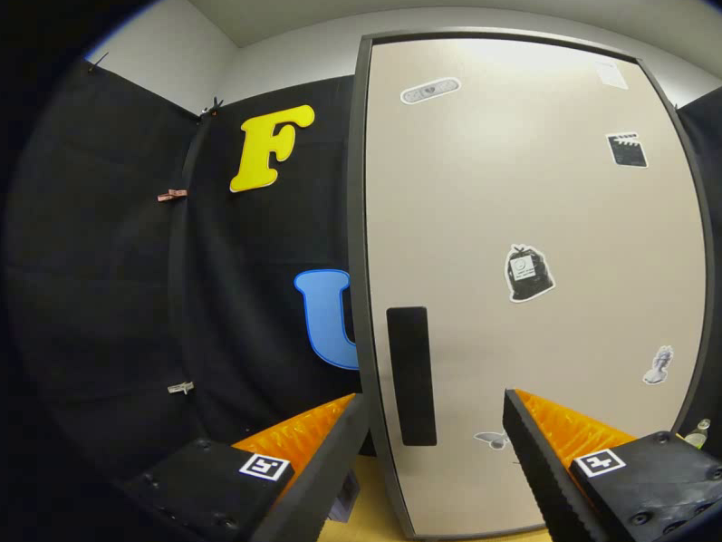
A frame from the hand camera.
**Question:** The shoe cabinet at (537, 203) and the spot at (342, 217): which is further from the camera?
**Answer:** For the shoe cabinet at (537, 203) versus the spot at (342, 217), the deeper object is the spot at (342, 217).

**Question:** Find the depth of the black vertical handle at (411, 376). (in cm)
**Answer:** In camera coordinates, the black vertical handle at (411, 376) has a depth of 27.1 cm.

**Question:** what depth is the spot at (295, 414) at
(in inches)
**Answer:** In this image, the depth of the spot at (295, 414) is roughly 31.4 in.

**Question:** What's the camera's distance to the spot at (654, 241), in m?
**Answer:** The distance from the camera to the spot at (654, 241) is 0.199 m.

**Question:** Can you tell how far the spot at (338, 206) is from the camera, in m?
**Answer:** Seen from the camera, the spot at (338, 206) lies at a depth of 0.816 m.

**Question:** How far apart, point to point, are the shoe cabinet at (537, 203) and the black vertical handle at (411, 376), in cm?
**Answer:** In the real scene, the shoe cabinet at (537, 203) and the black vertical handle at (411, 376) are separated by 23.1 cm, point to point.

